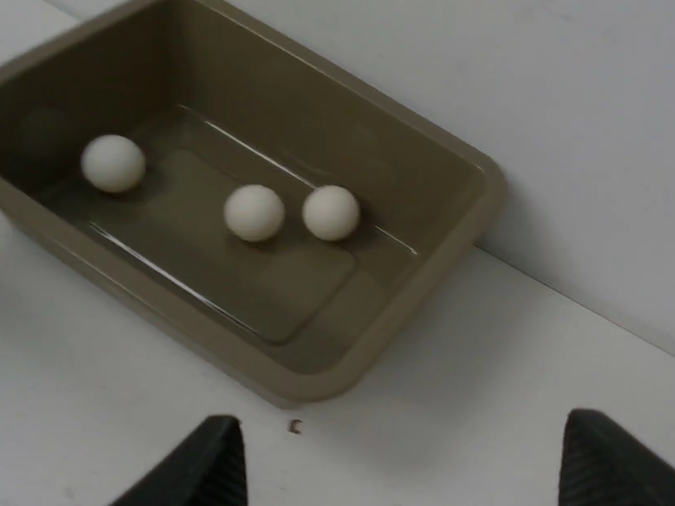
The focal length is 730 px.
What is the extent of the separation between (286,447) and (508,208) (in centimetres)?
23.8

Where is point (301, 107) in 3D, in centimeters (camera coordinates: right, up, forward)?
(-2.6, 10.7, 54.4)

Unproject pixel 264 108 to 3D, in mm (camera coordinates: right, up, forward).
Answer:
(-55, 109, 564)

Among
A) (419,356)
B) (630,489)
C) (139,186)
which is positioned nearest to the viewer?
(630,489)

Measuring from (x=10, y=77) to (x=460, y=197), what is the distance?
0.294 meters

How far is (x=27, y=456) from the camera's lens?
416 mm

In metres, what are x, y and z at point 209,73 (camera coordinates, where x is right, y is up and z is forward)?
(-0.097, 0.137, 0.574)

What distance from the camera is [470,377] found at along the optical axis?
0.495m

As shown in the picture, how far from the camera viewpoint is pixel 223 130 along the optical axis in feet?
1.956

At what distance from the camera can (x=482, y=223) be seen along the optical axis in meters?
0.459

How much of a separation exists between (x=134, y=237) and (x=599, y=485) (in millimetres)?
459

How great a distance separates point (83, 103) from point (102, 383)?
19.8cm

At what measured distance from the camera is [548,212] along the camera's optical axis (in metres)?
0.520

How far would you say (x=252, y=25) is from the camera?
537mm

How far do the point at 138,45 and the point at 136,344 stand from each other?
0.708 ft

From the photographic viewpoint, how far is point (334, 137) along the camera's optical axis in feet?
1.782

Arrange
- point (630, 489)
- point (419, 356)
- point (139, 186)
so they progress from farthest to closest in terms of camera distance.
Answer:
point (139, 186)
point (419, 356)
point (630, 489)

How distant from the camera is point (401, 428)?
1.516 ft

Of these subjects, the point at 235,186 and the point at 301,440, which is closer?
the point at 301,440

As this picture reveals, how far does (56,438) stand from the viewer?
425 millimetres

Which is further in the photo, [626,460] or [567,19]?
[567,19]

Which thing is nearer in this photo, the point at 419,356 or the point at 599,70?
the point at 599,70

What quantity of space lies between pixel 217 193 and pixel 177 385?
0.525 ft
